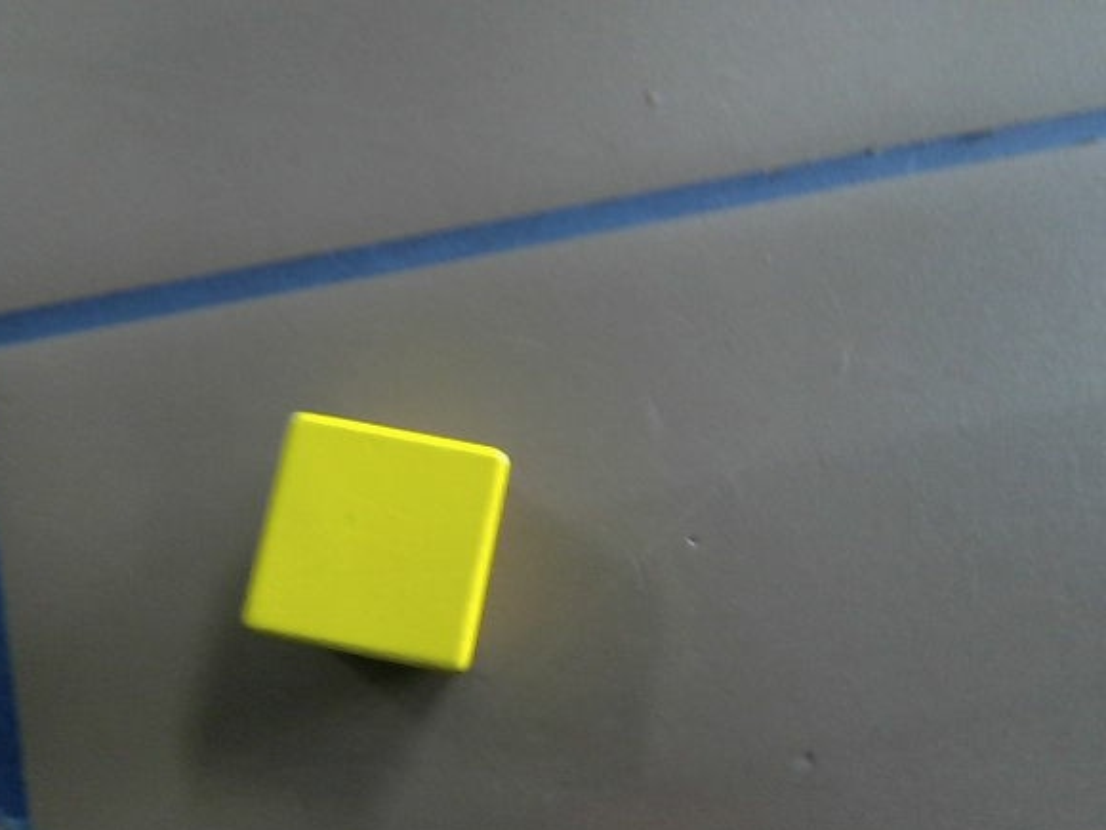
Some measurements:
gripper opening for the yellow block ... 0.049 meters.
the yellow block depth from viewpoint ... 0.192 meters.
